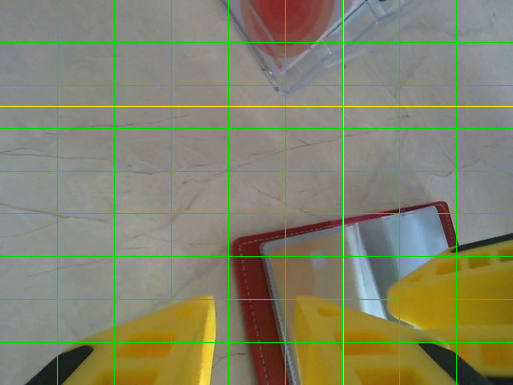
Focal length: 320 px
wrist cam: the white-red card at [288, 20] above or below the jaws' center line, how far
8.2 centimeters up
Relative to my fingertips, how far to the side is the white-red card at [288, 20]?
1.9 centimeters right
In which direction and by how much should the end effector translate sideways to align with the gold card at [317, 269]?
3.4 centimeters right
